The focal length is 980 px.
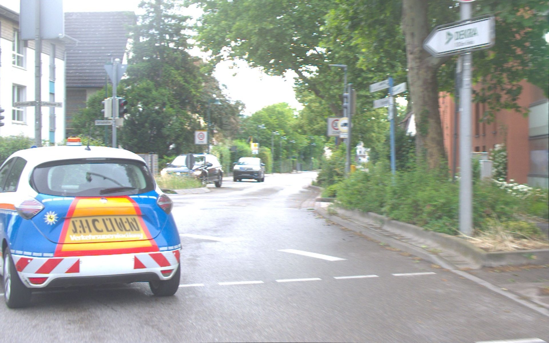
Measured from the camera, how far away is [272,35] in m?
41.9

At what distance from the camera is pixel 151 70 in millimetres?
63638

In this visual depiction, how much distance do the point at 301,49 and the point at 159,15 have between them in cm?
2175

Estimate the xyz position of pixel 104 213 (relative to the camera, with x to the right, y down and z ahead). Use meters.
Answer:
(-1.52, 0.41, 8.87)

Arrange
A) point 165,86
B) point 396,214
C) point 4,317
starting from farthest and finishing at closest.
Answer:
point 165,86 > point 396,214 > point 4,317

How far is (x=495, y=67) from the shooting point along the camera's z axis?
2336 centimetres

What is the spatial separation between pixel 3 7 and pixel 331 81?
16273 millimetres

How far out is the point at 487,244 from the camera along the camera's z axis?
12393 millimetres

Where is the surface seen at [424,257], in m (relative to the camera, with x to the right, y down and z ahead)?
(1.99, 1.17, 12.86)

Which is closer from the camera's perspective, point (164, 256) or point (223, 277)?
point (164, 256)

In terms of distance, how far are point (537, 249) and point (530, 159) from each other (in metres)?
30.3

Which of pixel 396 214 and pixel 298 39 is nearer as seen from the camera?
pixel 396 214

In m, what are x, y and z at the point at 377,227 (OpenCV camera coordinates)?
(1.75, 0.98, 16.35)

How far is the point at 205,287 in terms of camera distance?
10.6m

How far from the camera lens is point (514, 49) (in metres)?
22.1

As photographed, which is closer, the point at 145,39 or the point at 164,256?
the point at 164,256

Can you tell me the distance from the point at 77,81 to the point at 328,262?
5538 cm

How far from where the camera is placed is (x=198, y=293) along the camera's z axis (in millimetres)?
9807

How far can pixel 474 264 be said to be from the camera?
11786 millimetres

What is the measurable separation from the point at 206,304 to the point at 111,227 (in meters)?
1.19

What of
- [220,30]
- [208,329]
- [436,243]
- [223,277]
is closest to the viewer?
[208,329]

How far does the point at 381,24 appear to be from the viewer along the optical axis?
21310mm

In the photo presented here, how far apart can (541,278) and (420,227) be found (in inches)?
158
